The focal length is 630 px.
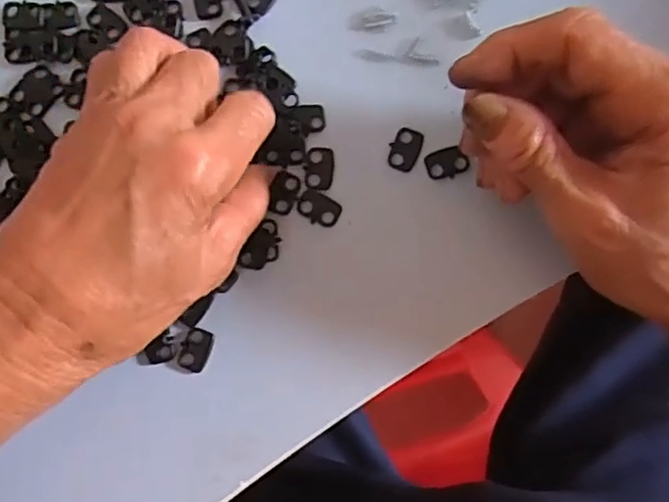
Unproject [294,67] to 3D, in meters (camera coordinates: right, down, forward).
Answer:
(-0.018, -0.080, 0.277)

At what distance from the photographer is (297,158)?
27.4cm

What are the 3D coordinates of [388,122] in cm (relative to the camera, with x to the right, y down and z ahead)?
(2.3, -5.5, 27.5)

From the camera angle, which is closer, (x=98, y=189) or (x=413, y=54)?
(x=98, y=189)

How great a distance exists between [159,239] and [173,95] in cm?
5.3

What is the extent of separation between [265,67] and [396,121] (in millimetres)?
61

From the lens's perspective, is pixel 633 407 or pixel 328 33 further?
pixel 633 407

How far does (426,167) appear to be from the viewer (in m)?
0.273

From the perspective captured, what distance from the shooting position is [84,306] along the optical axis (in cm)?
19.0

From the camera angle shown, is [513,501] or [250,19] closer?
[250,19]

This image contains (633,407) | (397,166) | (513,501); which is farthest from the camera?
(633,407)

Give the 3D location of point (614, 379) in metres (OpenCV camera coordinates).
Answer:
(0.193, 0.088, 0.440)

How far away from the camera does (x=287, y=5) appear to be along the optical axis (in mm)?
280

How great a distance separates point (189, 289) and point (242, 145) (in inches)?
2.05

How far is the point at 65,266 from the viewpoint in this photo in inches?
7.47

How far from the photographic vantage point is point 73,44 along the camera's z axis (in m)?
0.277

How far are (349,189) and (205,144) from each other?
0.278 ft

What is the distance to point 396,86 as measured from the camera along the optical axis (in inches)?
10.84

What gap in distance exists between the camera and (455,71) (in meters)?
0.224

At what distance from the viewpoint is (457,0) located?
0.907 feet

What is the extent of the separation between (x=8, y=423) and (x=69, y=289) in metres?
0.046

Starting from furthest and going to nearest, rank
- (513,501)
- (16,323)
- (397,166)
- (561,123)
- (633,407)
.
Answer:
(633,407), (513,501), (397,166), (561,123), (16,323)

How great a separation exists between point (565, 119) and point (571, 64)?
39 millimetres
